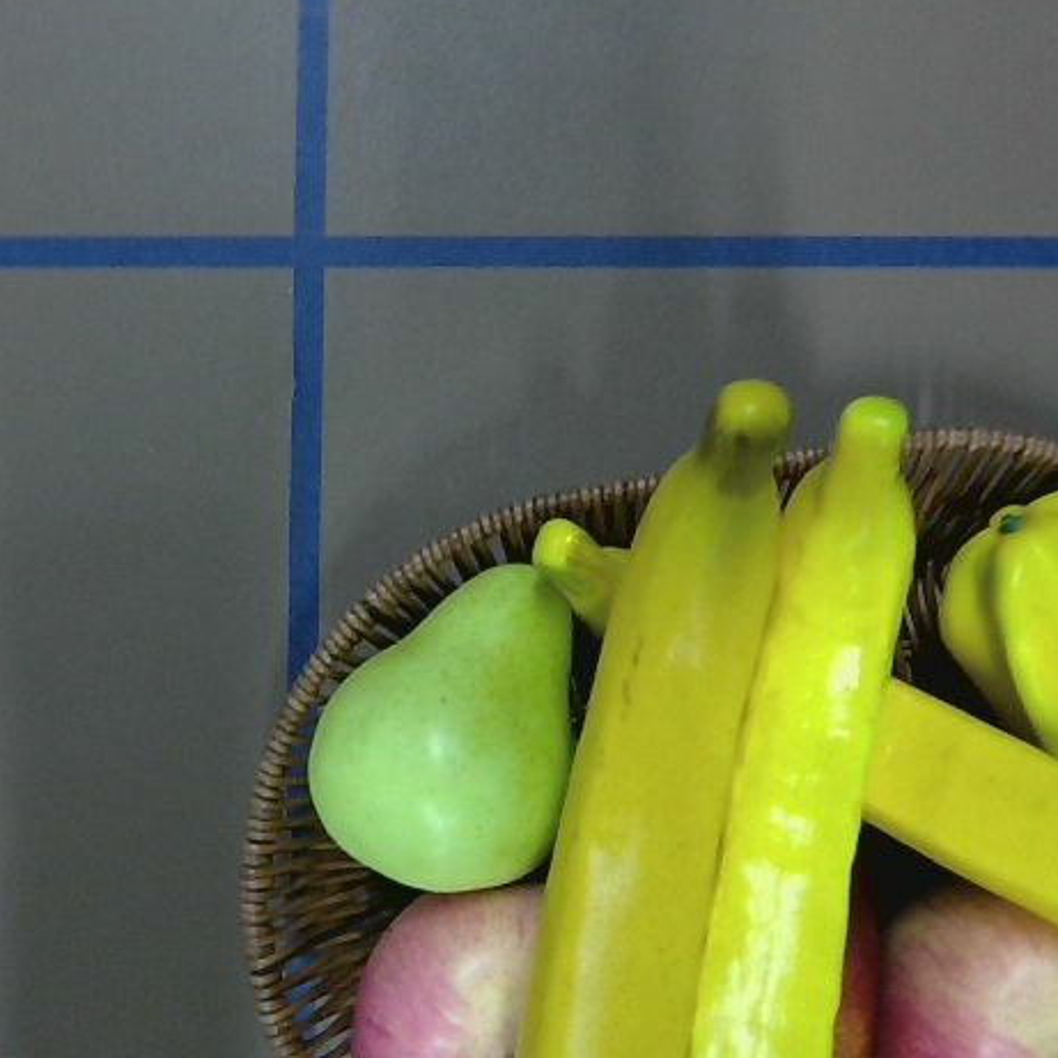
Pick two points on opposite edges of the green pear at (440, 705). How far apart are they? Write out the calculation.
True size: about 7.4 cm
Edges: (440, 604), (440, 891)
Size in pixels = 891 - 604 = 287 px
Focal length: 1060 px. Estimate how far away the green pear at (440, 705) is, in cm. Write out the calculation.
Depth = focal length * true size / size in pixels = 1060 * 7.4 / 287 = 27.3 cm
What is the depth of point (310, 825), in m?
0.313
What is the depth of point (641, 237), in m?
0.343
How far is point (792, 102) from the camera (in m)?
0.343
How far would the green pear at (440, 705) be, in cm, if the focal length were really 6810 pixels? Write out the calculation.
Depth = focal length * true size / size in pixels = 6810 * 7.4 / 287 = 175.6 cm
